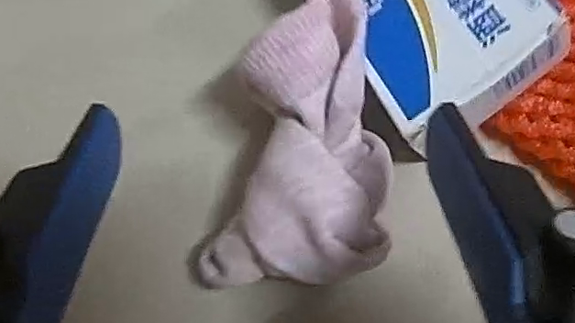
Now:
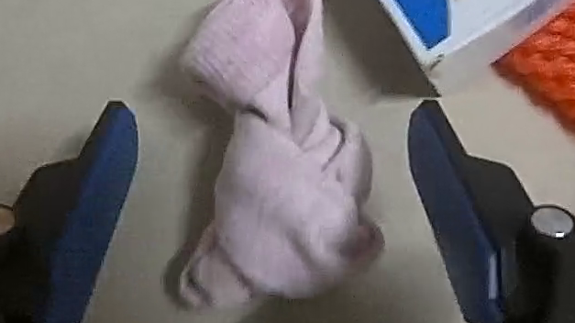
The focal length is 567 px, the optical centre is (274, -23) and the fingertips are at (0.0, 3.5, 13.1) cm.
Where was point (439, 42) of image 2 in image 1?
[420, 113]
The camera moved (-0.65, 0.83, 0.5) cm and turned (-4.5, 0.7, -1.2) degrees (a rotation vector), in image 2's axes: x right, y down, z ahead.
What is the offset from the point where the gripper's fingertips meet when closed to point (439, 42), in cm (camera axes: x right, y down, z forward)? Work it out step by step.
In image 1: (420, 113)
Lens distortion: small
Without the rotation = (420, 113) rotated by (4.5, -0.7, 1.2) degrees = (408, 69)
Parallax in x = 408 - 439 = -31 px
Pixels from centre = 408 - 274 = 134 px
Depth = (focal length * move right - pixels from centre * move ahead) / parallax = (567 * (-0.65) - 134 * 0.5) / (-31) = (-368.55 - 67) / (-31) = -435.55 / (-31) = 14.1 cm
Right of the camera ~ 4.3 cm
Down from the camera ~ 1.7 cm
From the fingertips = (right, down, depth) - fingertips = (4.3, 1.7, 14.1) - (0.0, 3.5, 13.1) = (4.3, -1.8, 1.0) cm
Would closing now pinch that exact spot? maybe
